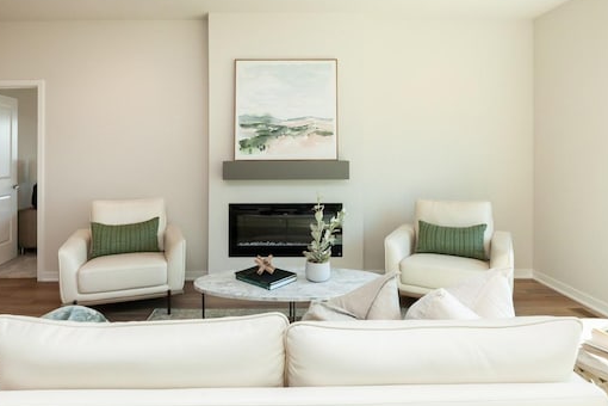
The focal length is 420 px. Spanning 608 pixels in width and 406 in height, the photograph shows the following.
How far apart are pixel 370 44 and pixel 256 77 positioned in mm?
1212

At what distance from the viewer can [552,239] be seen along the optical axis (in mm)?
4123

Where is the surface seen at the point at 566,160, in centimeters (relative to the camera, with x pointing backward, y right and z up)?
(-387, 236, 38)

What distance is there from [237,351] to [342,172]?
3.14 m

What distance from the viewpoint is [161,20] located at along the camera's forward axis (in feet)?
13.6

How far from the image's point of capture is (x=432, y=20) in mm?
4280

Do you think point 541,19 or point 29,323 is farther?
point 541,19

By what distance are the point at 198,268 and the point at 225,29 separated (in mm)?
2383

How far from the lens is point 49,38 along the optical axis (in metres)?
4.11

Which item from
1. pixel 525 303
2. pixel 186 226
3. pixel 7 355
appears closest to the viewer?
pixel 7 355

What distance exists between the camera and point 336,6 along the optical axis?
3855 mm

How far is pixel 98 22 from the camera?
412 centimetres

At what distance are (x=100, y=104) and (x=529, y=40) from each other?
14.4ft

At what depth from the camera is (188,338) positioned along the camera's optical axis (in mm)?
978

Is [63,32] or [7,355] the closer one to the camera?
[7,355]

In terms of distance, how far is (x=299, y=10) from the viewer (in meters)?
3.92

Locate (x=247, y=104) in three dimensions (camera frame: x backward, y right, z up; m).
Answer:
(-4.03, -0.55, 0.95)

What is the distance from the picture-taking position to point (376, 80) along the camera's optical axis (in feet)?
14.1

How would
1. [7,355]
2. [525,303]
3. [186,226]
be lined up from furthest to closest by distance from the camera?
[186,226] > [525,303] > [7,355]

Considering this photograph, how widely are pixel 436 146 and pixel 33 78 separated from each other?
4150mm

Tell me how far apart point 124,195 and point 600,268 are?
433 centimetres

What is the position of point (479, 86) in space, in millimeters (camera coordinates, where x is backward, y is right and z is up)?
(-4342, 1787, 1186)

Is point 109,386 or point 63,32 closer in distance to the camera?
point 109,386
